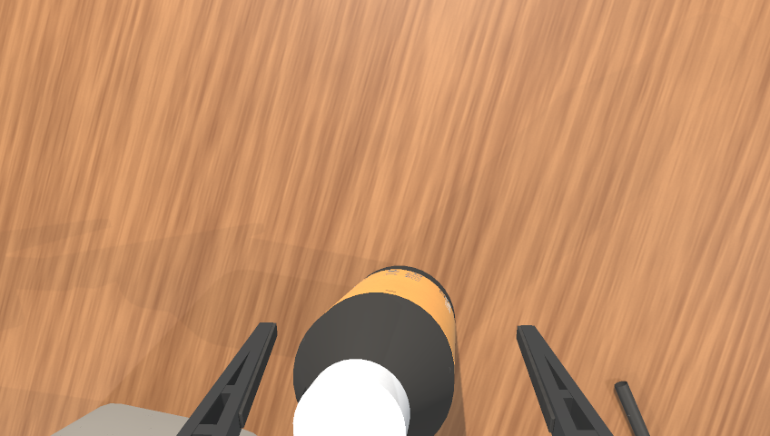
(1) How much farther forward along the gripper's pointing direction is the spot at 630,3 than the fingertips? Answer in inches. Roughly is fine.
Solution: About 6 inches along the axis.
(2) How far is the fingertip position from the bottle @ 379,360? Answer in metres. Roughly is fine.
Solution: The bottle @ 379,360 is 0.02 metres away.
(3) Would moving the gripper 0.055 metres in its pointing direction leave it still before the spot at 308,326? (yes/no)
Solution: Yes.
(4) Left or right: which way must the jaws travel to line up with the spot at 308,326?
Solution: Left.
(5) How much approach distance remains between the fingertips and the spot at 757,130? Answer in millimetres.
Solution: 124 millimetres from the fingertips.
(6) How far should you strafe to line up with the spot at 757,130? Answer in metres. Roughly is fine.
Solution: Approximately 0.16 metres right.
